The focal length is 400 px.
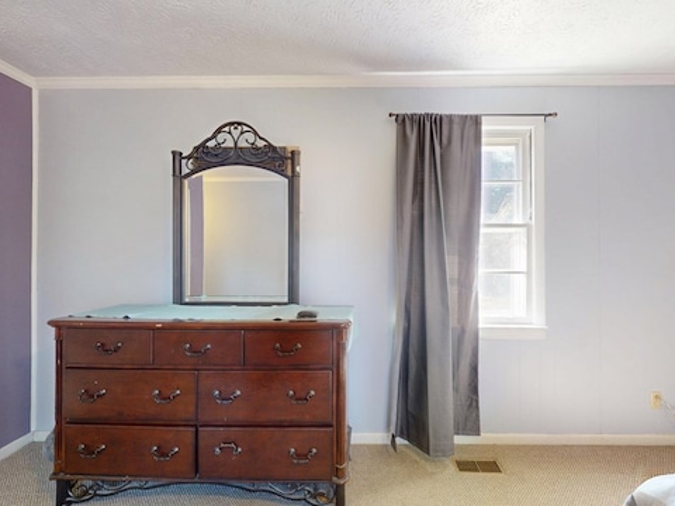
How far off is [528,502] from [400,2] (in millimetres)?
2494

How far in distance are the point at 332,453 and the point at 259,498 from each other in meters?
0.50

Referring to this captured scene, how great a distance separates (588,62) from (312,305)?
222 centimetres

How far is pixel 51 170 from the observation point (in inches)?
107

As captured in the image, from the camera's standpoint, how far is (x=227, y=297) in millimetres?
2524

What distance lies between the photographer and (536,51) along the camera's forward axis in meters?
2.17

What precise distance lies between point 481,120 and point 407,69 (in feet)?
1.84

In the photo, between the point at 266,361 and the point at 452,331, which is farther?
the point at 452,331

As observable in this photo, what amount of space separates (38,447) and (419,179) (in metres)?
2.95

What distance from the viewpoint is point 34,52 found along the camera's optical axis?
237 cm

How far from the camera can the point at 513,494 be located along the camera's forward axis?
6.60 feet

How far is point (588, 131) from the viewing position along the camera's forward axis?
8.13 feet

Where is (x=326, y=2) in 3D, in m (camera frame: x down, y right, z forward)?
(-1.14, -0.04, 1.81)

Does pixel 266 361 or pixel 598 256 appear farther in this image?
pixel 598 256

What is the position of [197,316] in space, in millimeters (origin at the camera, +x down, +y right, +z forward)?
(323, -699, 2056)

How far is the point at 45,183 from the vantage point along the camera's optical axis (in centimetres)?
272

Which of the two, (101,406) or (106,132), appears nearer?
(101,406)

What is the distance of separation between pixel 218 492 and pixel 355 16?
250 cm

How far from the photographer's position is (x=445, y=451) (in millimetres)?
2314

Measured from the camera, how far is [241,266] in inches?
99.3

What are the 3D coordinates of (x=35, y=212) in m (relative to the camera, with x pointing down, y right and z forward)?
(-0.26, -1.95, 2.72)
